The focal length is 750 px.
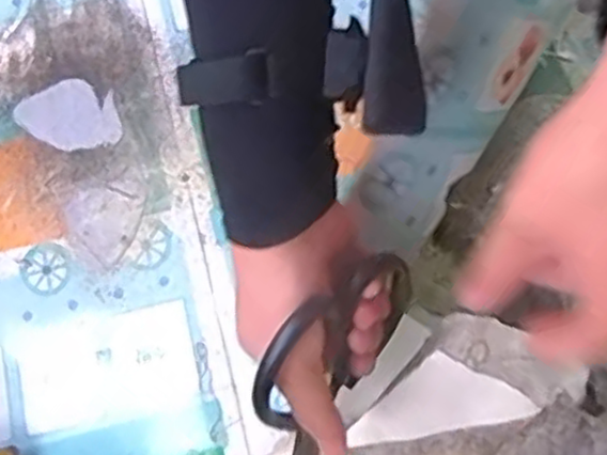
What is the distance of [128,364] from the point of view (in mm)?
523

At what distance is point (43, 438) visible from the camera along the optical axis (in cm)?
51.2

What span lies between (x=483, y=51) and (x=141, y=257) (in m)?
0.274

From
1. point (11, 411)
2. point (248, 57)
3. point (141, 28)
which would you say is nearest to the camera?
point (248, 57)

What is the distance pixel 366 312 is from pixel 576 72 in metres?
0.330

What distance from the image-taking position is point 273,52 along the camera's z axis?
13.27 inches

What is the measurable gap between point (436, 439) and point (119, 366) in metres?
0.209

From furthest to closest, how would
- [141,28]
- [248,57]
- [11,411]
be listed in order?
1. [141,28]
2. [11,411]
3. [248,57]

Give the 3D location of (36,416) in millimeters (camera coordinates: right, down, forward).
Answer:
(-186, 131, 516)

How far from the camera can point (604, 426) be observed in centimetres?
46.2

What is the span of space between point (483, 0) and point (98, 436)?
0.366 metres

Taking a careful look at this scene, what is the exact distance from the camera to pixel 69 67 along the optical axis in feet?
1.831

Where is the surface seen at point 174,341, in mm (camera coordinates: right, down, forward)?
(-91, 78, 525)

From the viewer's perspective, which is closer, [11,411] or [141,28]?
[11,411]

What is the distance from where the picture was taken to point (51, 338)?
1.731 ft

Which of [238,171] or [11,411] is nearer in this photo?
[238,171]

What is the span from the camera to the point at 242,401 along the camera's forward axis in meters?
0.505

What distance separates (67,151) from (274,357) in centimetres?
28.1

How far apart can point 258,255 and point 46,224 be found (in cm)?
24.9

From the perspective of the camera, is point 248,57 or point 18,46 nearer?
point 248,57

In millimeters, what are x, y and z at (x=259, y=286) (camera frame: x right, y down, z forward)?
(-23, 27, 363)

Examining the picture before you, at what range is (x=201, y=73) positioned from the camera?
34.2cm

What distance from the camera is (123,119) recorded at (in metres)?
0.559
